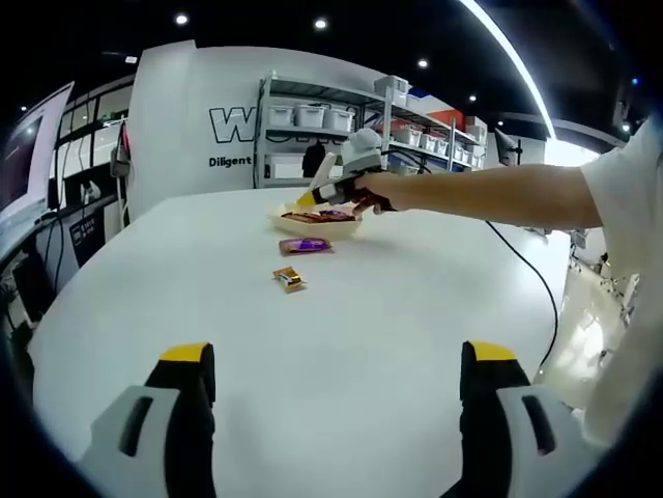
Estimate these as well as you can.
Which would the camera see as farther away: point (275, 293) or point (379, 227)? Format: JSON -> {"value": "point (379, 227)"}
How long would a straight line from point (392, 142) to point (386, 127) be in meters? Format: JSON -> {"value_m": 0.26}
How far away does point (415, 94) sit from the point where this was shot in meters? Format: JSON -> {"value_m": 2.94}
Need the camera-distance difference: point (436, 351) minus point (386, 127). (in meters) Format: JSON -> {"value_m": -2.09}
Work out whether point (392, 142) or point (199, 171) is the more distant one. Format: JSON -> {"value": "point (392, 142)"}
